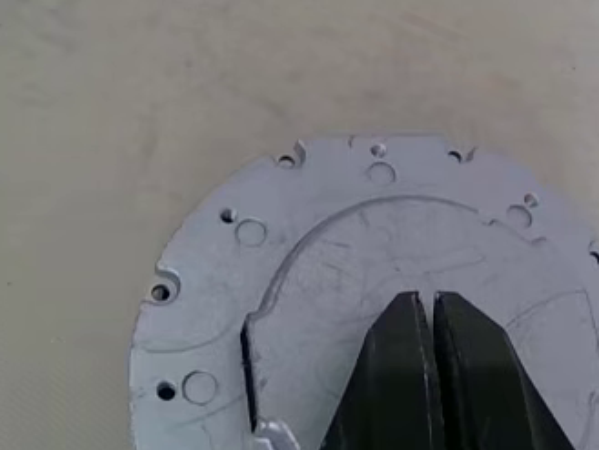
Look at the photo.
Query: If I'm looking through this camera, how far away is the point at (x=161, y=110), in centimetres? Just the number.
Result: 17.8
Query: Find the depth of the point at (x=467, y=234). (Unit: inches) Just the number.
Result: 4.6
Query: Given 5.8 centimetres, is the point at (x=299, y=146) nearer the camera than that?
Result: No.
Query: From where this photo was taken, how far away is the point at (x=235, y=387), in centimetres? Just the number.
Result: 10.4
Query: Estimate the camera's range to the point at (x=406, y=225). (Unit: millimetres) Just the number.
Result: 116
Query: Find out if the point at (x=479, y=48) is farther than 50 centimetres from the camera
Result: No.
